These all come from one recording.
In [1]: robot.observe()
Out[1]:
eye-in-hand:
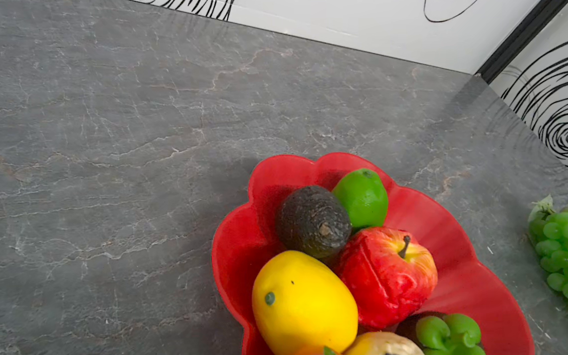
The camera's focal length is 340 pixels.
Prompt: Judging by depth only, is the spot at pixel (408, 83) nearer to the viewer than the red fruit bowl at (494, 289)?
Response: no

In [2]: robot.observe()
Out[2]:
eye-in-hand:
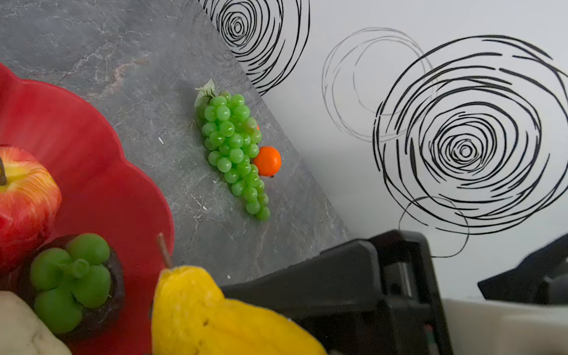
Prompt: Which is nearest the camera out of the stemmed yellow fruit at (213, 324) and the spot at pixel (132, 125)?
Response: stemmed yellow fruit at (213, 324)

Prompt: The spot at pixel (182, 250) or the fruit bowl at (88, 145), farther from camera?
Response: spot at pixel (182, 250)

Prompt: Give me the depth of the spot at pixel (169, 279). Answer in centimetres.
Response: 9.3

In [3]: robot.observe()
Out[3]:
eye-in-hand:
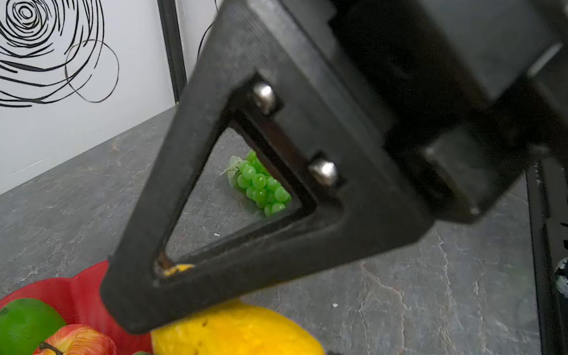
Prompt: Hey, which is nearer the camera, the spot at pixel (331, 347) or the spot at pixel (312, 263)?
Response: spot at pixel (312, 263)

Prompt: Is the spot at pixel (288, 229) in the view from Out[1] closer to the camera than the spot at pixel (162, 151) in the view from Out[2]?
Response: yes

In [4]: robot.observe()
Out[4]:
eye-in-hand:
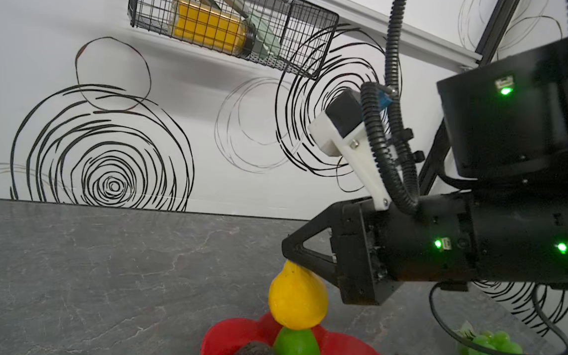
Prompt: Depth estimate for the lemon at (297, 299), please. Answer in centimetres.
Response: 30.6

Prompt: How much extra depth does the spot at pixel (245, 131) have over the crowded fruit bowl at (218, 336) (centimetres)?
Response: 35.2

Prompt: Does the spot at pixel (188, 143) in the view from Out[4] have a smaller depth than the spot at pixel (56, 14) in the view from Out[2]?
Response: no

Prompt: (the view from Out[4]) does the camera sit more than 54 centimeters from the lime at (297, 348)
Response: no

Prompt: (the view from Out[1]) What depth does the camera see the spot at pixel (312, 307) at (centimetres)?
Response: 19.6

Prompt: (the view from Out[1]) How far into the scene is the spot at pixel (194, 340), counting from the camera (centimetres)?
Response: 22.5

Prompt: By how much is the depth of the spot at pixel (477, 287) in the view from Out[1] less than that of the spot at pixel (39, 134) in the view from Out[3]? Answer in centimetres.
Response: 26.6

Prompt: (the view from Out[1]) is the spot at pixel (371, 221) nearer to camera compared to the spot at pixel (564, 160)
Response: yes

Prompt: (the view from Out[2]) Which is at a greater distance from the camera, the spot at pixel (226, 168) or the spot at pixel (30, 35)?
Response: spot at pixel (226, 168)

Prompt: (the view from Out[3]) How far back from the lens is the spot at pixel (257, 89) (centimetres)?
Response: 7.6

